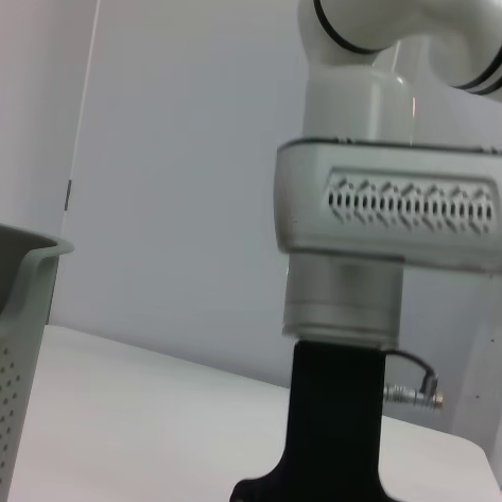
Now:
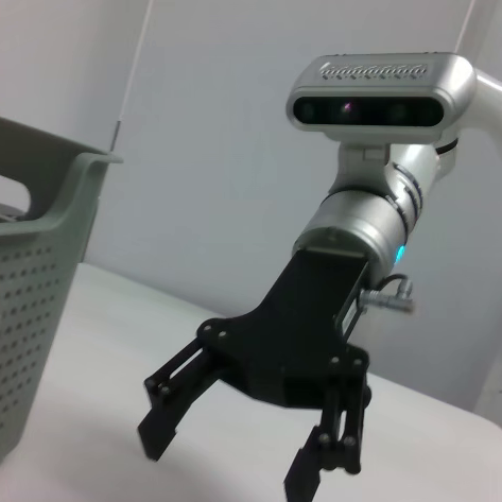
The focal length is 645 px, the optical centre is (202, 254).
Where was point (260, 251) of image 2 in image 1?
[225, 293]
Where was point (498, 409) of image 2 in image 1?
[476, 412]
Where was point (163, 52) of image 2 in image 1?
[108, 109]
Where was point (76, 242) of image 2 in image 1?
[34, 335]
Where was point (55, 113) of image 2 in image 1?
[5, 182]
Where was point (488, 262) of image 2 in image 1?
[447, 278]
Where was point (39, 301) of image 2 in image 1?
[1, 403]
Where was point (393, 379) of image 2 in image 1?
hidden
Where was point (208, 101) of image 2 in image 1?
[157, 152]
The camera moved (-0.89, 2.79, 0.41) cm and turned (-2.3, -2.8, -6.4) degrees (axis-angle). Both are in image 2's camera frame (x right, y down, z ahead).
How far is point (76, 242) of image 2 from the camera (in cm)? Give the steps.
Same point in image 1: (34, 335)
Lens distortion: small
Corrected for the turn = (34, 335) rotated by (2.3, 2.8, 6.4) degrees = (61, 291)
Disparity in y = 291 - 242 = 49 px
Pixels from centre = 291 - 254 = 37 px
Depth = (focal length · move down - pixels from centre · move ahead) / disparity = (645 · 2.79 - 37 · 0.41) / 49 = (1799.55 - 15.17) / 49 = 1784.38 / 49 = 36.4 cm
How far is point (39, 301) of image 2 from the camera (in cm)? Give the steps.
Same point in image 1: (1, 403)
Lens distortion: small
Corrected for the turn = (1, 403) rotated by (2.3, 2.8, 6.4) degrees = (23, 353)
Disparity in y = 353 - 301 = 52 px
Pixels from centre = 353 - 254 = 99 px
Depth = (focal length · move down - pixels from centre · move ahead) / disparity = (645 · 2.79 - 99 · 0.41) / 52 = (1799.55 - 40.59) / 52 = 1758.96 / 52 = 33.8 cm
